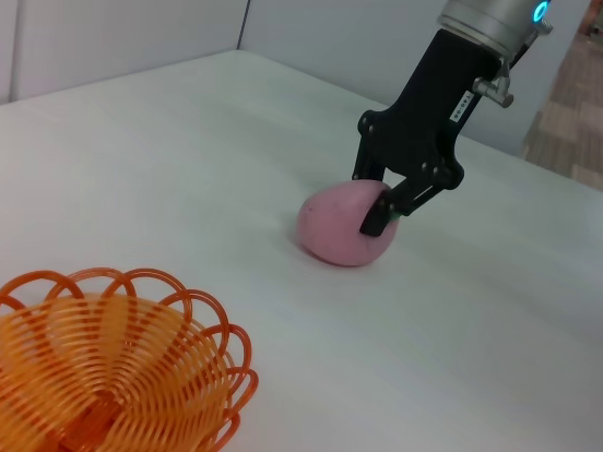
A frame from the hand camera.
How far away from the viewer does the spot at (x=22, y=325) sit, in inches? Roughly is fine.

The depth is 11 inches.

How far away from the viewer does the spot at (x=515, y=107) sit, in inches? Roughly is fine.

The depth is 31 inches.

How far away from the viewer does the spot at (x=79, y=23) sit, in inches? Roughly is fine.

The depth is 23 inches.

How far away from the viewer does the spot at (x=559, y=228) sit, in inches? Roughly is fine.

The depth is 25 inches.

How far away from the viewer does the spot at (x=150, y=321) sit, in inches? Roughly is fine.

The depth is 12 inches.

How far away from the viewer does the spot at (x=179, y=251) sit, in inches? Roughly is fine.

The depth is 16 inches.

